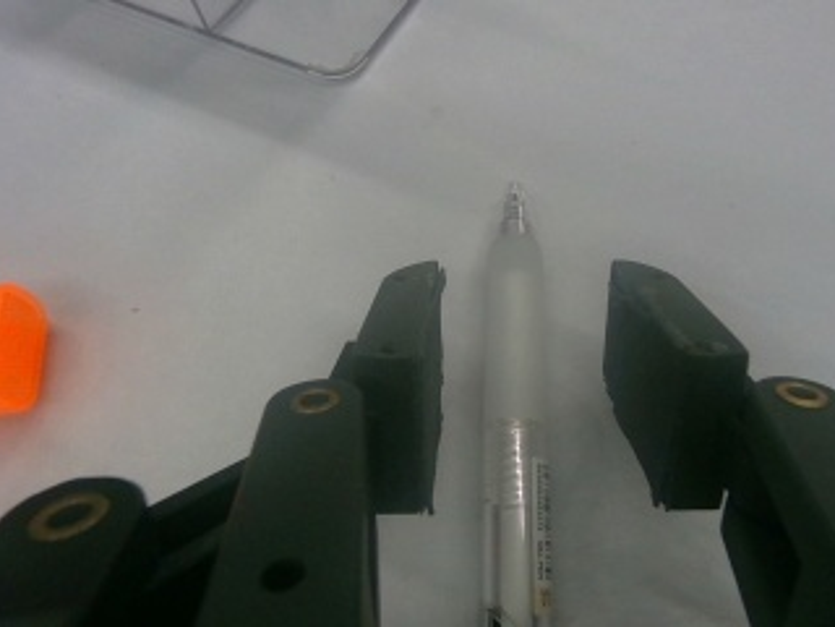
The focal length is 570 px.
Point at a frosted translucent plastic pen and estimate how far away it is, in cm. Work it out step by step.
Position in the image: (517, 476)
Edge pixels: (486, 404), (544, 404)
Size in the image = 544 - 486 = 58 px
Physical size: about 1.1 cm
Depth = focal length * physical size / size in the image = 570 * 1.1 / 58 = 10.8 cm
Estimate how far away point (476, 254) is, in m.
0.13
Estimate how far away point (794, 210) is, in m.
0.14
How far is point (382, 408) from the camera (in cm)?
7.3
